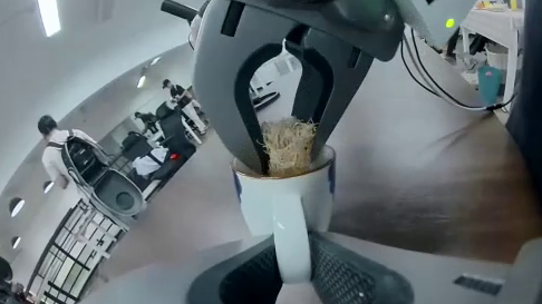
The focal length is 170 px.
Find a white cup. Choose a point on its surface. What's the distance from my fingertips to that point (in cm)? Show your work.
Where the fingertips would meet: at (302, 227), depth ≈ 11.0 cm
White cup: at (288, 206), depth ≈ 8.9 cm
Forward = object depth − fingertip depth = 8.9 − 11.0 = -2.1 cm
Right of the fingertips ≈ -1.0 cm
Down from the fingertips ≈ -2.3 cm
Total distance = √(forward² + right² + down²) = √((-2.1)² + (-1.0)² + (-2.3)²) = 3.3 cm
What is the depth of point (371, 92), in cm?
35.3
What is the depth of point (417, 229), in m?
0.123
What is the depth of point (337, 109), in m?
0.121
